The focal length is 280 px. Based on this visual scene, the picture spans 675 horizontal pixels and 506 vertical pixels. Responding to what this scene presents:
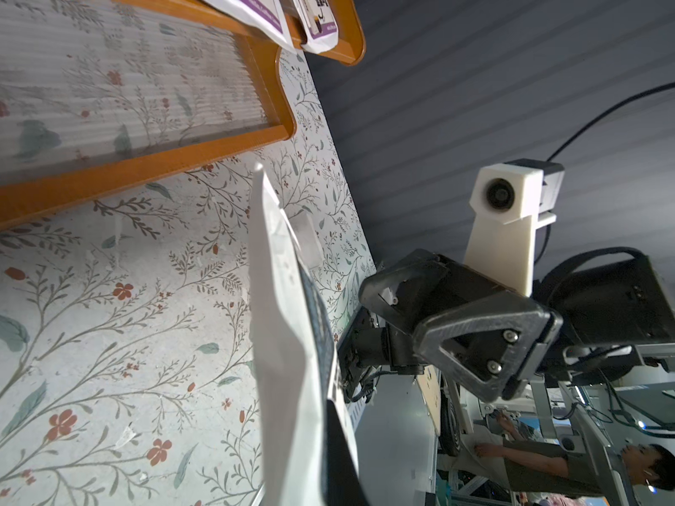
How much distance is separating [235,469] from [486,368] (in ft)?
0.82

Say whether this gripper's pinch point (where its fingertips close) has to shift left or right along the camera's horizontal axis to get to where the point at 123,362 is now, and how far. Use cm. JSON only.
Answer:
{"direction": "left", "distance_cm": 15.7}

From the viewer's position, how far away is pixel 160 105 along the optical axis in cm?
27.8

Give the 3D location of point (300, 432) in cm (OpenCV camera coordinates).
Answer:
(-0.9, 3.9, 6.5)

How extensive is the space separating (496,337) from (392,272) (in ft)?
0.23

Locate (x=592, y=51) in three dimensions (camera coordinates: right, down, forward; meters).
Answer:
(0.458, -0.341, 0.548)

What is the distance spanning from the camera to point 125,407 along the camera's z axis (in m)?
0.20

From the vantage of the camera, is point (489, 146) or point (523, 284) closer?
point (523, 284)

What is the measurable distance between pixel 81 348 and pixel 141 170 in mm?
134

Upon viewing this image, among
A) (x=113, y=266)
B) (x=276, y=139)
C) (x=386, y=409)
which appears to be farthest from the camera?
(x=386, y=409)

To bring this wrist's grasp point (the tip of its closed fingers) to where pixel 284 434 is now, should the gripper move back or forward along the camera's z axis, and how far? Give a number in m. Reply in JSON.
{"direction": "back", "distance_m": 0.029}

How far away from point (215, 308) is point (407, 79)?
2.044 feet

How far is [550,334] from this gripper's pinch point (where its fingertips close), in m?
0.17

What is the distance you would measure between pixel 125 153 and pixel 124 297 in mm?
120

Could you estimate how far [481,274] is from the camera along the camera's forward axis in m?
0.22

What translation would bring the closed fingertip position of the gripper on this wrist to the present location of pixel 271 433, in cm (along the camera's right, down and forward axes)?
(-0.9, -0.9, -2.6)

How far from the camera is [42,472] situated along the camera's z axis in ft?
0.52

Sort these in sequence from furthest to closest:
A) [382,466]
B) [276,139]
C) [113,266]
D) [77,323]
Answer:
[382,466], [276,139], [113,266], [77,323]

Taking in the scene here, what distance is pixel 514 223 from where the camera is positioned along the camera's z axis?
191 mm

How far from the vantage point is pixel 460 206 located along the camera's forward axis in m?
0.70

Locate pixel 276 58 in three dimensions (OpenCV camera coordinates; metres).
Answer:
(-0.090, -0.264, 0.405)

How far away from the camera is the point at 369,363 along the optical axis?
505mm

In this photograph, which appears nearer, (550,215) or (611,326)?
(550,215)

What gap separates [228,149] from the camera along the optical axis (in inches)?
12.62

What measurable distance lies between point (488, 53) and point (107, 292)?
73.9cm

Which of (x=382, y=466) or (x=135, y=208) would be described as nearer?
(x=135, y=208)

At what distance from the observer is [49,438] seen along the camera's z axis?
163mm
